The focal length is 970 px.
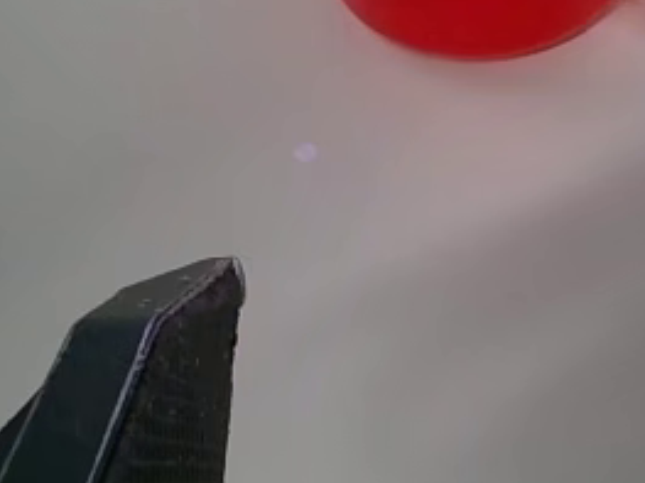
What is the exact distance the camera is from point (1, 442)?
68 mm

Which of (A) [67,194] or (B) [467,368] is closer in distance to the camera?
(B) [467,368]

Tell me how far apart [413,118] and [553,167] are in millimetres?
35

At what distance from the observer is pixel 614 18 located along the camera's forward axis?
0.742 feet

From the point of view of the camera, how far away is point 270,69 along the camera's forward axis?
0.242 meters

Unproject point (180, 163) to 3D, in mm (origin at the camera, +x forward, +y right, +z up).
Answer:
(233, -33, 19)

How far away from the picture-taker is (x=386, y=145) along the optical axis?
222 mm

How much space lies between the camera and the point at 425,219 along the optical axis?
0.211 metres

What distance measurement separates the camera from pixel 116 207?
0.231 meters

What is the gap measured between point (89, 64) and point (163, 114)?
0.029 metres

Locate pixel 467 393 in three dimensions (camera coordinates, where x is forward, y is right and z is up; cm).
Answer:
(18.3, 2.8, -2.9)

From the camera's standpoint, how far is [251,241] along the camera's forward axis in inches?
8.58

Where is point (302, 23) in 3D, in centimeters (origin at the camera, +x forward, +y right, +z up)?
(24.7, -0.5, 5.6)

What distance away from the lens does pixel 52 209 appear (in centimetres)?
23.5

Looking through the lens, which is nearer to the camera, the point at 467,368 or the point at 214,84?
the point at 467,368

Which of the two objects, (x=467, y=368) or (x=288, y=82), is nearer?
(x=467, y=368)

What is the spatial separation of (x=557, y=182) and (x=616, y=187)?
13mm

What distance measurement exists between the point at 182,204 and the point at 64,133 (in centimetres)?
4.1

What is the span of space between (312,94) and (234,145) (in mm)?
23

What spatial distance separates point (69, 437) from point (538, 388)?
0.127 m

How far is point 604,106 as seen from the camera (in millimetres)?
215
